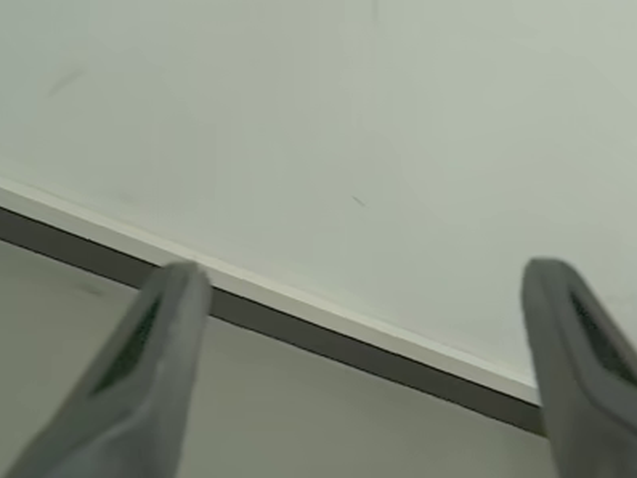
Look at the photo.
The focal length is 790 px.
Q1. Determine whether the spot at (87, 464) is located at a distance greater than 2in from the camera. Return a boolean.
A1. True

Q2. Along the viewing direction, how far away is the spot at (299, 384) (inches)? Number only.
A2. 31.8

Q3. Depth of the spot at (108, 154) from the viewer (inches)? Number only.
A3. 28.1

